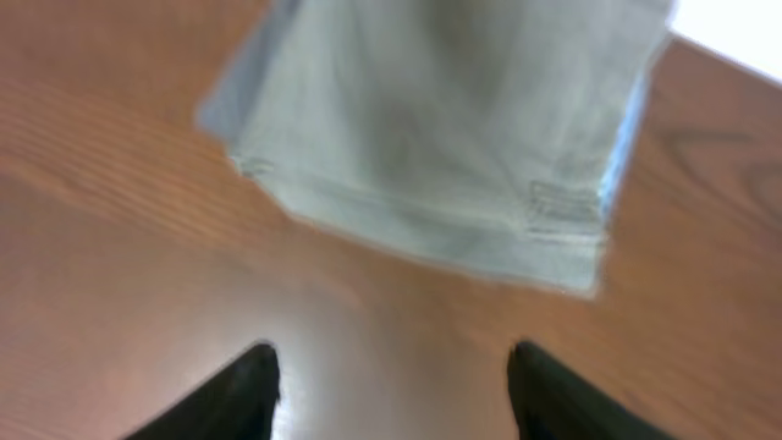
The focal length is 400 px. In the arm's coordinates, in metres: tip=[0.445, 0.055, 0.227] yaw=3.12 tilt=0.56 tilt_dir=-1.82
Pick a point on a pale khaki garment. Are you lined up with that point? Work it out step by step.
Pale khaki garment: pixel (419, 116)
Going straight down, the gripper lands at: (352, 287)
Error right in the picture ≈ 0.046 m
Error up in the picture ≈ 0.129 m
Picture right, in the arm's axes = (cos(yaw), sin(yaw)) = (cos(3.12), sin(3.12)) = (-1.000, 0.022)
Picture up, in the arm's axes = (-sin(yaw), cos(yaw)) = (-0.022, -1.000)
Move = error right × picture right + error up × picture up = 0.046 × (-1.000, 0.022) + 0.129 × (-0.022, -1.000) = (-0.049, -0.128) m
Target = tip + move = (0.445, 0.055) + (-0.049, -0.128) = (0.396, -0.073) m
Length of the move = √((-0.049)² + (-0.128)²) = 0.137 m
Lined up (within 0.02 m)? 0.137 ≥ 0.02, so no
